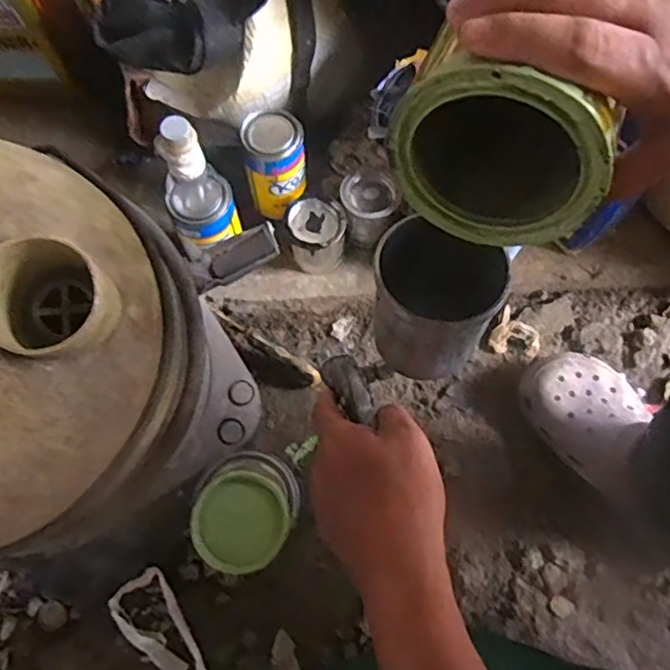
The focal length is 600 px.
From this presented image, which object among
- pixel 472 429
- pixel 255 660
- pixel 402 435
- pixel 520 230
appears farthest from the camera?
pixel 472 429

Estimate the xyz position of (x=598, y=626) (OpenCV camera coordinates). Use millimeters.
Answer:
(296, 327, 672)

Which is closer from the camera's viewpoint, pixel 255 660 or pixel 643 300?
pixel 255 660

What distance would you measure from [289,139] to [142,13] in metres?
0.201

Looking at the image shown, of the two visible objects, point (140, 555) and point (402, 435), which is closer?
point (402, 435)

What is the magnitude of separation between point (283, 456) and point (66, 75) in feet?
1.917

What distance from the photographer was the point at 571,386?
0.712 m

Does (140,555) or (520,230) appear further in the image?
(140,555)

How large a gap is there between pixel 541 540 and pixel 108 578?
19.89 inches

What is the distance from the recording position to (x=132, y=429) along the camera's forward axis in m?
0.375

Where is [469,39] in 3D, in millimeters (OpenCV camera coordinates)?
(57, -126, 255)

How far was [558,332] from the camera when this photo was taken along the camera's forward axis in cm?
77.4

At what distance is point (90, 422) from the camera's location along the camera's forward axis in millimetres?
344

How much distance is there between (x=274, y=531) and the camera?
0.587 meters

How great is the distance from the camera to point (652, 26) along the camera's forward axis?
242 mm

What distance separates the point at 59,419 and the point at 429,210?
234 mm

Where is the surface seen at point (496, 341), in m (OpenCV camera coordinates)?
(0.208, 0.009, 0.769)

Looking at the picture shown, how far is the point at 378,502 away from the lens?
1.177 feet

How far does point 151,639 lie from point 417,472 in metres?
0.465

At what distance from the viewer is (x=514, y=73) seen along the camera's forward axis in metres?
0.248

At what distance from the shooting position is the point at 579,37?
23.6cm

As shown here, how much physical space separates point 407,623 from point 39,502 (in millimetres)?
221

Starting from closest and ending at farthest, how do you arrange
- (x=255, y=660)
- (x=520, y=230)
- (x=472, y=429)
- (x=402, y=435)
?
1. (x=520, y=230)
2. (x=402, y=435)
3. (x=255, y=660)
4. (x=472, y=429)
